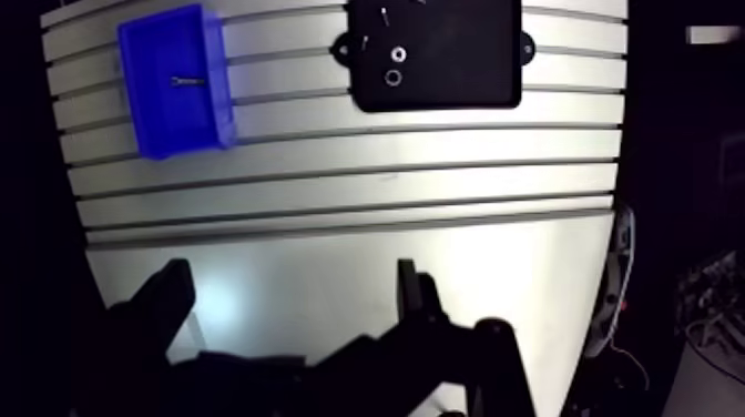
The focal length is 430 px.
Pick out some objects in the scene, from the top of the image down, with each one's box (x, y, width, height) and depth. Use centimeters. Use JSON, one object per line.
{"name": "blue plastic bin", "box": [119, 4, 117, 156], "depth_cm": 45.0}
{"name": "small metal screw", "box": [390, 47, 17, 16], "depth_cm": 46.2}
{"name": "small metal screw", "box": [384, 70, 18, 18], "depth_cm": 47.1}

